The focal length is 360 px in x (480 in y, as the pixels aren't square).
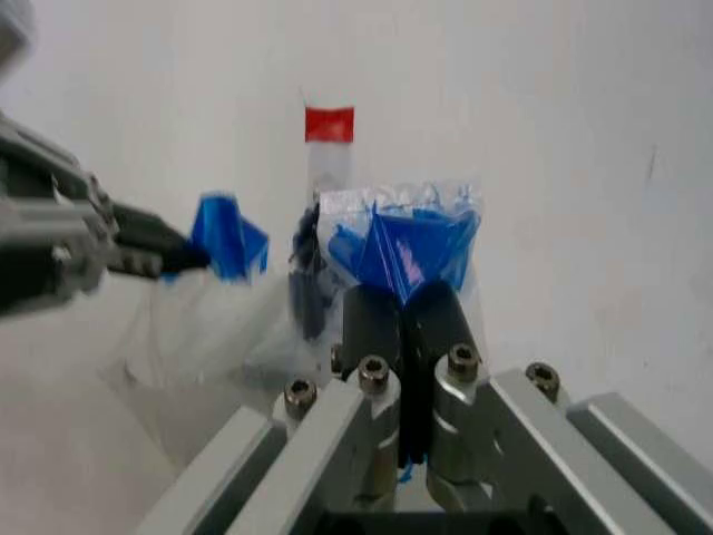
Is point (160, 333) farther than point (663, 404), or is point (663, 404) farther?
point (160, 333)

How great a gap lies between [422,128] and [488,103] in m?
0.058

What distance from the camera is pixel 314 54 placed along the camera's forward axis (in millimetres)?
352

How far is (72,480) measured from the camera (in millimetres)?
536

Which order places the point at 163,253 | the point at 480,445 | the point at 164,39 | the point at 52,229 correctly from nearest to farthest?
the point at 480,445, the point at 52,229, the point at 163,253, the point at 164,39

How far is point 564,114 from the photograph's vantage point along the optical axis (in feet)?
0.966

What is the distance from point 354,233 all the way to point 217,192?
327 mm

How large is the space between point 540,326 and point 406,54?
0.218 metres

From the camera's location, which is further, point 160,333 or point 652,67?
point 160,333

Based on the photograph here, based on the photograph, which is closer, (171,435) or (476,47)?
(476,47)

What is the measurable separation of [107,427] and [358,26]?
510 mm

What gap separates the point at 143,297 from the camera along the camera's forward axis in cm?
45.3

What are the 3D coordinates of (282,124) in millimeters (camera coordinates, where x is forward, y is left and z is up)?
(370, 73, 111)

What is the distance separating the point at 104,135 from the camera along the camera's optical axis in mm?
445

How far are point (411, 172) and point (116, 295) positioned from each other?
0.397 meters

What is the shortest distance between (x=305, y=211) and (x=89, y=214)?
20.5 cm

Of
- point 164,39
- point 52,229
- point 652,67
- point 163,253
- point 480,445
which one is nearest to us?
point 480,445

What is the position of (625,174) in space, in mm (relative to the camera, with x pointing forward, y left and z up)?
(286, -217, 56)

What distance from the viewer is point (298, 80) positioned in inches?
14.20

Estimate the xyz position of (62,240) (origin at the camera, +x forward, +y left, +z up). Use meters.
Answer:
(0.164, 0.133, 0.010)

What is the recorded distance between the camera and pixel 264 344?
0.382 metres

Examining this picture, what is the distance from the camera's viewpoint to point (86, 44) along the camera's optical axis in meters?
0.437

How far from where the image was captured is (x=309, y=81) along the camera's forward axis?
35.7 centimetres
